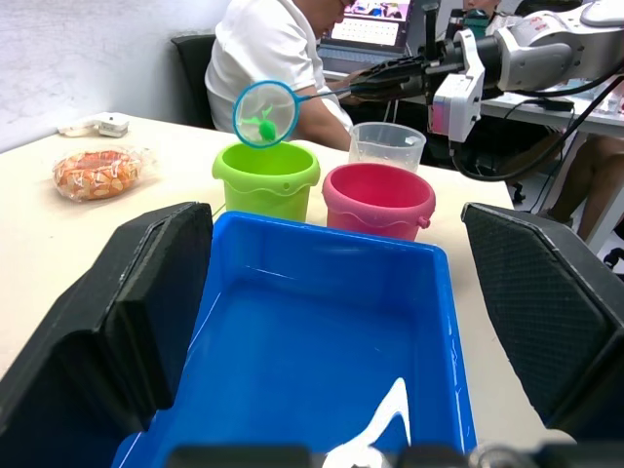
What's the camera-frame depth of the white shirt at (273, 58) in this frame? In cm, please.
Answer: The white shirt at (273, 58) sits about 82.0 cm away.
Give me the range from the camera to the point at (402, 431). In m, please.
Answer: It's roughly 0.225 m from the lens.
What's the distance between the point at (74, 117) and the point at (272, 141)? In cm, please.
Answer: Straight line: 51.5 cm.
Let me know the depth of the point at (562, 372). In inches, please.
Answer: Maybe 2.5 in.
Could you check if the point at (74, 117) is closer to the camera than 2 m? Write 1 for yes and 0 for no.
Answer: 1
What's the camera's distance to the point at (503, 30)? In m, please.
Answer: It's 0.335 m away.
